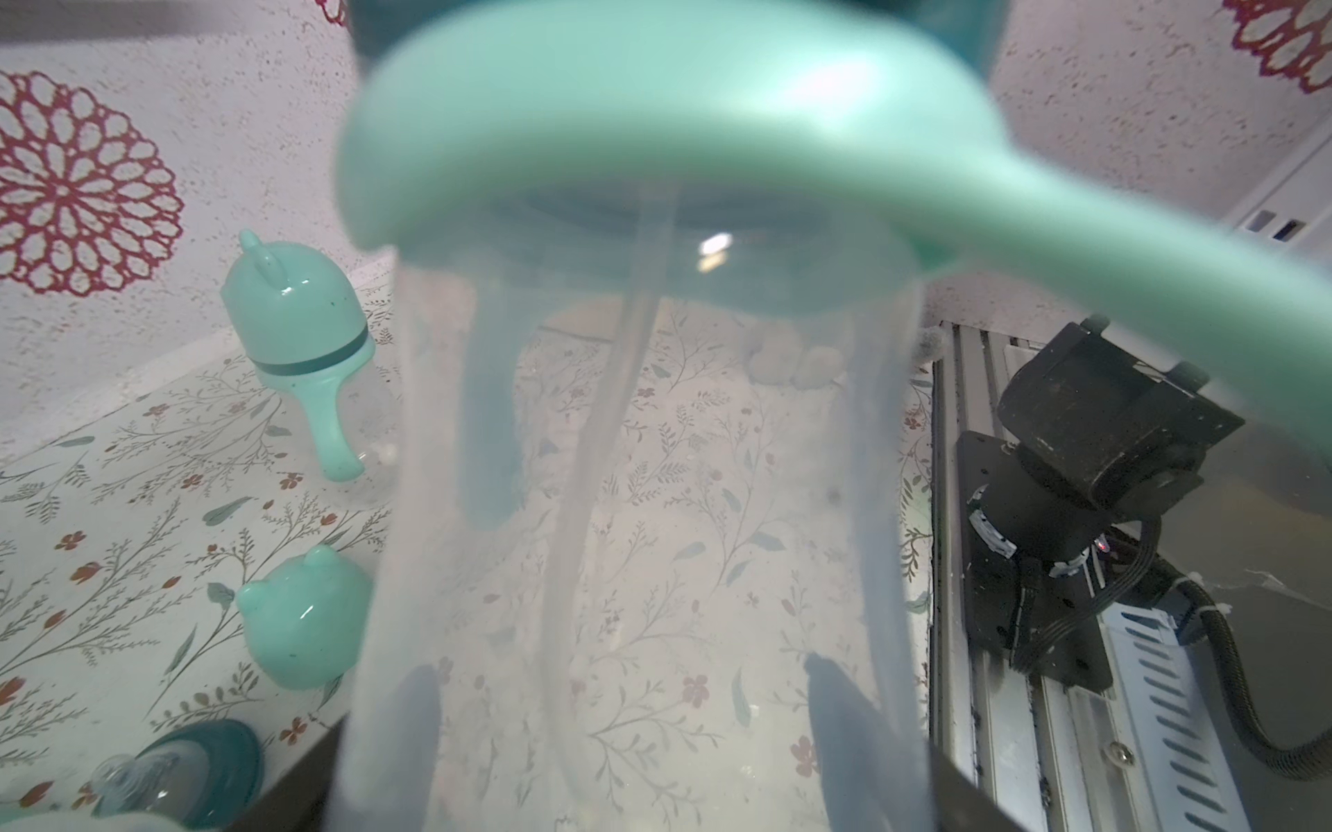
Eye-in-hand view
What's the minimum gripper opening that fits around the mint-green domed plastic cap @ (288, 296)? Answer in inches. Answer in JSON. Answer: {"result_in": 2.7}
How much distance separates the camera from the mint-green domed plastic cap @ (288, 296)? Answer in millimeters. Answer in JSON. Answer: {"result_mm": 253}
